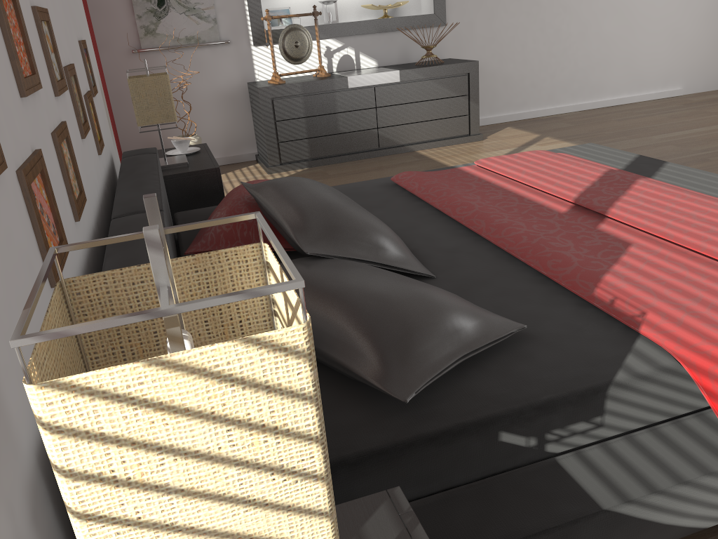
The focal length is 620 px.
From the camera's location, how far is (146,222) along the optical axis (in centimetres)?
162

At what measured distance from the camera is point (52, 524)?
786 millimetres

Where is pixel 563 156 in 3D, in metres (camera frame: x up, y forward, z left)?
(0.51, 2.79, -0.92)

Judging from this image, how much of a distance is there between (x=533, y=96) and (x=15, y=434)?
555 cm

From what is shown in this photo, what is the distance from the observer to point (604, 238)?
6.14 ft

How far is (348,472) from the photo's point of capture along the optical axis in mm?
1093

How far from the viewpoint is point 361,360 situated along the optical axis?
1.24m

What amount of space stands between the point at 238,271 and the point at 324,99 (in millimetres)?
4082

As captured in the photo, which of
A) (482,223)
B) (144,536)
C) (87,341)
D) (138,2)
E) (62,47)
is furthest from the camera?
(138,2)

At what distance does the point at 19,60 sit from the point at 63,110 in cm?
43

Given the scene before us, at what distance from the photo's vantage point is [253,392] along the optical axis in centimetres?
42

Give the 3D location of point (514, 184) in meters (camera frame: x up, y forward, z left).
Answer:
(0.34, 2.49, -0.62)

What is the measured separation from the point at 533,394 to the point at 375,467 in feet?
1.15

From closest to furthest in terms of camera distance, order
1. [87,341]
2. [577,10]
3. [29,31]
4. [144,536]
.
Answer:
[144,536], [87,341], [29,31], [577,10]

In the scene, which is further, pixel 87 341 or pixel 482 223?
pixel 482 223

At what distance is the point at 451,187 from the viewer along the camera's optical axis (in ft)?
8.17

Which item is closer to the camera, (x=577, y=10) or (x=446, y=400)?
(x=446, y=400)

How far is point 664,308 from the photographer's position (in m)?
1.43

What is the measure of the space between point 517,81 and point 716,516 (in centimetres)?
487

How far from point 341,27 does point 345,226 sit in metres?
3.62

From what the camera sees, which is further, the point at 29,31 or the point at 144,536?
the point at 29,31

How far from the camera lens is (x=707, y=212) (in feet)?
6.36

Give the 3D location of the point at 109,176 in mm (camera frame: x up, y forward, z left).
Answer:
(352, 2355, 947)
